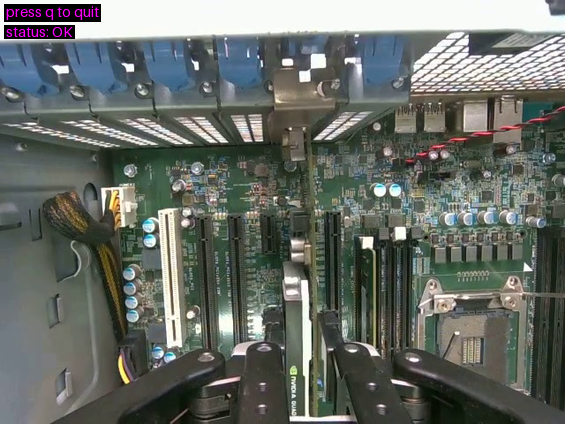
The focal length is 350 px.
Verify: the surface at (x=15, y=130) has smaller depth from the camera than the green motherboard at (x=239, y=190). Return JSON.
{"estimate": true}

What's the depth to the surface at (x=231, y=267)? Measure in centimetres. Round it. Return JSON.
{"estimate_cm": 22}

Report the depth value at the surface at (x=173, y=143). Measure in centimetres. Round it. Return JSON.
{"estimate_cm": 20}

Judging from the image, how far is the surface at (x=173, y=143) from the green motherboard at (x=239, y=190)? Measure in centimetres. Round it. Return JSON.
{"estimate_cm": 5}

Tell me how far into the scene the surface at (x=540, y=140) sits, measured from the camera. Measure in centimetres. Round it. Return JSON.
{"estimate_cm": 23}

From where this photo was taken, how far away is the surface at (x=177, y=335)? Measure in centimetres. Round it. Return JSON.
{"estimate_cm": 22}

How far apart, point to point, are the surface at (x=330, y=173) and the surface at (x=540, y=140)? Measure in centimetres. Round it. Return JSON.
{"estimate_cm": 14}

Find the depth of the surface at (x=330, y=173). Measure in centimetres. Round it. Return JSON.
{"estimate_cm": 22}

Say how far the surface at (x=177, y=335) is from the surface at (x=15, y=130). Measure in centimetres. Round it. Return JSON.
{"estimate_cm": 14}

